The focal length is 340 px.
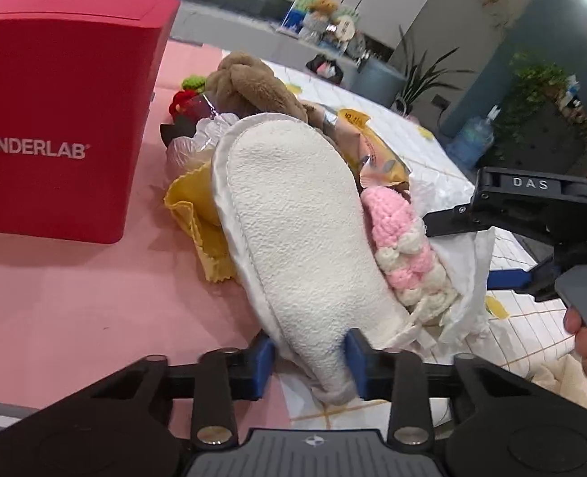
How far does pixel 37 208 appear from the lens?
5.53 inches

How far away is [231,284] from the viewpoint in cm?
19.6

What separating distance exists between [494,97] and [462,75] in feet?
1.49

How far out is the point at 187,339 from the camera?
159 mm

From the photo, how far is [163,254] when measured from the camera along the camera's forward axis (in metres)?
0.19

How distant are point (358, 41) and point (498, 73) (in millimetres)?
1313

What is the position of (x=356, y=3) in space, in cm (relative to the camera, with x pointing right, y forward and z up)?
(34.5, 162.9, 140.0)

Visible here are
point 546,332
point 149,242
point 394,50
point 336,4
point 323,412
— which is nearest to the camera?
point 323,412

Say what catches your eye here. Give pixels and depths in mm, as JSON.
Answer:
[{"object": "red WONDERLAB box", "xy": [51, 105], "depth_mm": 105}, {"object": "pink mat", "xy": [65, 294], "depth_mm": 143}, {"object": "yellow cloth", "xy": [195, 213], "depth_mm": 184}]

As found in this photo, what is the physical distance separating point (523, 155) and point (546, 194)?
3.18 meters

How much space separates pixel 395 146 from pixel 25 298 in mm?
513

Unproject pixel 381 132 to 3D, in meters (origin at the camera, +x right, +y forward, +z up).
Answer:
(0.142, 0.528, 0.175)

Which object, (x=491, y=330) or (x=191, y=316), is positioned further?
(x=491, y=330)

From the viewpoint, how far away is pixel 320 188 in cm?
19.1

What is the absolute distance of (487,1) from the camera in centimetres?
166.6

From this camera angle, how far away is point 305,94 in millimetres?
502

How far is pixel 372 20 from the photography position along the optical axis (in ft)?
5.69

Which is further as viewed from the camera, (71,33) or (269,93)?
(269,93)
